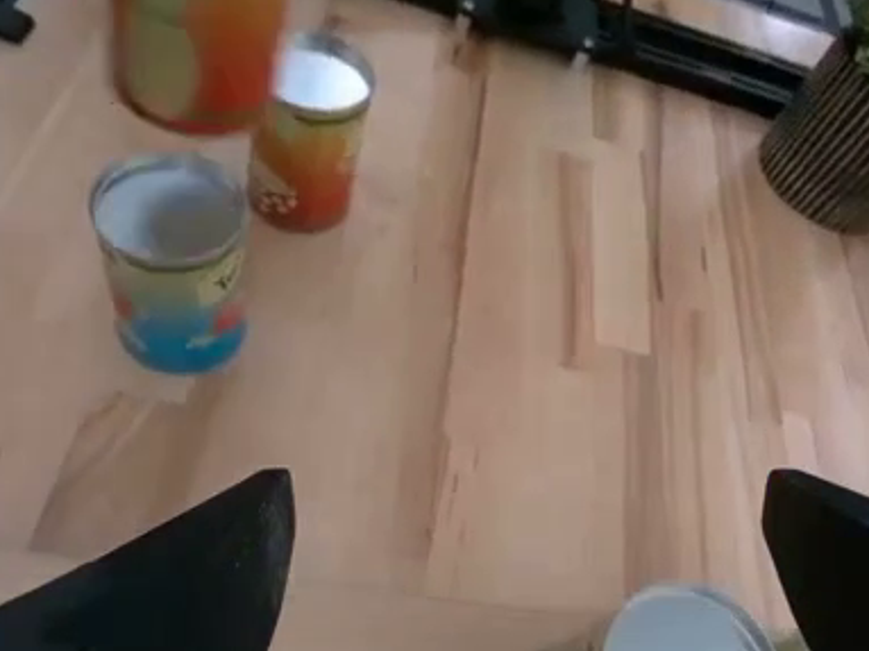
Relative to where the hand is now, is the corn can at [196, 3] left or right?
Left
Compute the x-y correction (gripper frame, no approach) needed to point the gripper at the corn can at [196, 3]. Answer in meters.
Left by 0.110 meters and up by 0.087 meters
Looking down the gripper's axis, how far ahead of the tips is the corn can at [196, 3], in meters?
0.196 meters
